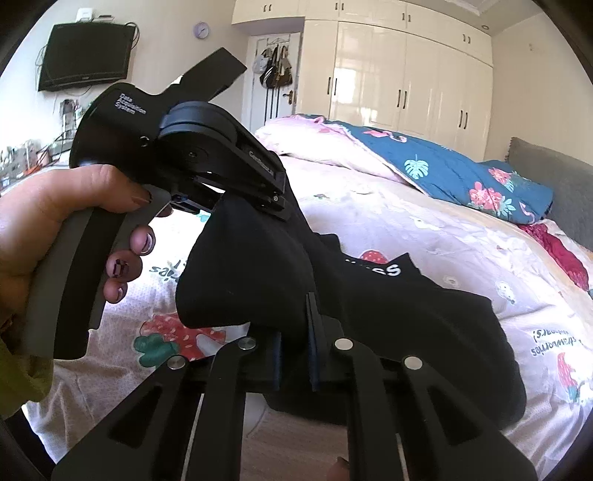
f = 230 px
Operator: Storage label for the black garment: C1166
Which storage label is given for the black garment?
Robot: C1166
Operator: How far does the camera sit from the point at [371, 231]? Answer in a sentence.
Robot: The point at [371, 231] appears at a camera distance of 44.5 cm.
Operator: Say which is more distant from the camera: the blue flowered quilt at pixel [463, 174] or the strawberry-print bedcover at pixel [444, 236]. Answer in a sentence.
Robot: Checking the blue flowered quilt at pixel [463, 174] against the strawberry-print bedcover at pixel [444, 236], the farther from the camera turns out to be the blue flowered quilt.
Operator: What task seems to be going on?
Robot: Someone is using hand-held grippers to handle or fold a black garment on a bed.
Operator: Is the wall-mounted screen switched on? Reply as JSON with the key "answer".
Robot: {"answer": "no"}
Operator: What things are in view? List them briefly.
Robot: Black garment, bed, blue flowered bedding, headboard, white cupboards, wall screen, door, hand, grippers
